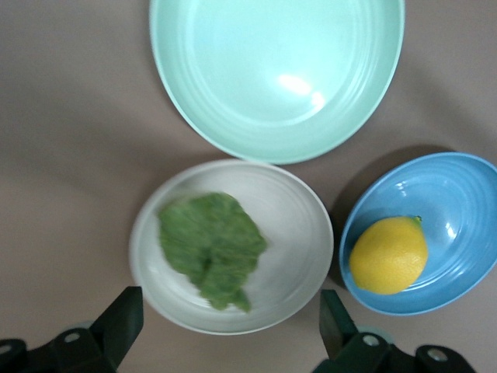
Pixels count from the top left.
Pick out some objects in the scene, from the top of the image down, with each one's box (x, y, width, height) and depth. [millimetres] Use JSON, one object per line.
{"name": "mint green plate", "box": [150, 0, 255, 164], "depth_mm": 265}
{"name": "blue bowl", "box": [339, 152, 158, 163], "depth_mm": 329}
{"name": "white plate", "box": [130, 160, 203, 175], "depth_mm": 320}
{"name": "green lettuce leaf", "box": [158, 193, 109, 119], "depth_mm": 300}
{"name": "yellow lemon", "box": [349, 216, 79, 79], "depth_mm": 291}

